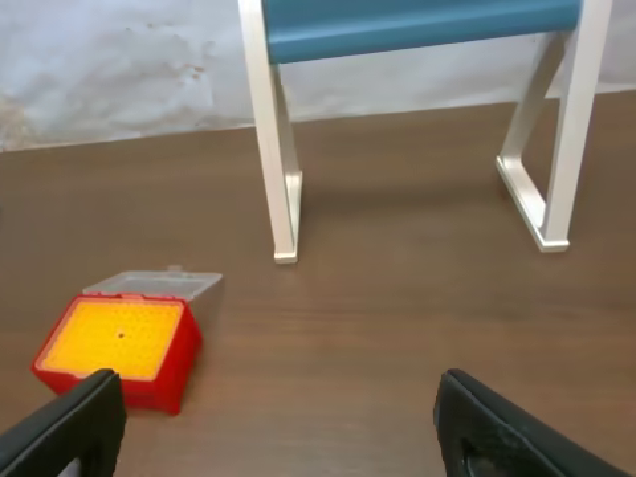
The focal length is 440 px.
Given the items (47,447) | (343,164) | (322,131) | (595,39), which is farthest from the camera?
(322,131)

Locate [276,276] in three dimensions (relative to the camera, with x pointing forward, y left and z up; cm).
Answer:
(48.4, 4.7, -4.2)

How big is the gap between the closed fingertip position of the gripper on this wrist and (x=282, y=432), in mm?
287

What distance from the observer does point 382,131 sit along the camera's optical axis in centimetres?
68.5

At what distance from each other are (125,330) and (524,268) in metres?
0.394

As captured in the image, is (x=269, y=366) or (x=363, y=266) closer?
(x=269, y=366)

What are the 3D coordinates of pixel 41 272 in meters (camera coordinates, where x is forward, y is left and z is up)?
(0.523, 0.353, -0.043)

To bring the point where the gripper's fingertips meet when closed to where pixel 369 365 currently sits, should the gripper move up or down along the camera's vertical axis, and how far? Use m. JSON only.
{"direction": "down", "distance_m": 0.078}

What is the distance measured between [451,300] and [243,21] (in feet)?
1.063

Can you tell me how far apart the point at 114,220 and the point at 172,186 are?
0.100 m

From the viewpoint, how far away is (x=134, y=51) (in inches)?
26.16

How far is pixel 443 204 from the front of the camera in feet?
1.796

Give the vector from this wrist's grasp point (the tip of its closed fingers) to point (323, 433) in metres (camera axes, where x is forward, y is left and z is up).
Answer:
(0.254, -0.013, -0.123)

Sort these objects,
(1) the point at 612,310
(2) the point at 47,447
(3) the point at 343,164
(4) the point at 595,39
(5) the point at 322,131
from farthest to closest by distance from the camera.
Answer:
(5) the point at 322,131 → (3) the point at 343,164 → (1) the point at 612,310 → (4) the point at 595,39 → (2) the point at 47,447

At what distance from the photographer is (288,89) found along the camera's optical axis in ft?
2.309

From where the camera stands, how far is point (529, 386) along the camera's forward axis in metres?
0.368

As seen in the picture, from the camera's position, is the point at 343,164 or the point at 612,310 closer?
the point at 612,310

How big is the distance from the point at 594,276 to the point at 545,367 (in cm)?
12.5

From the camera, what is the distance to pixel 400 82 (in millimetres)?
697

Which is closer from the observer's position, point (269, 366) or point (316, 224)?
point (269, 366)

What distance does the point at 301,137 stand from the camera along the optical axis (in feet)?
2.304

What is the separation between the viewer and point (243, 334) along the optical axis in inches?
16.91

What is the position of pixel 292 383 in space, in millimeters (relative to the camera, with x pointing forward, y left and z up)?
(387, 24, -130)

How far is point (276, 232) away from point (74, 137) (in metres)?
0.525

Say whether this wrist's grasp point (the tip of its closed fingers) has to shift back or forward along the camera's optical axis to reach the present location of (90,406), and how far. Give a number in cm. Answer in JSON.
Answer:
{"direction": "back", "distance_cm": 1.7}

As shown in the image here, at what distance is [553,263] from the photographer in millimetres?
461

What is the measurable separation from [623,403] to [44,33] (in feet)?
2.816
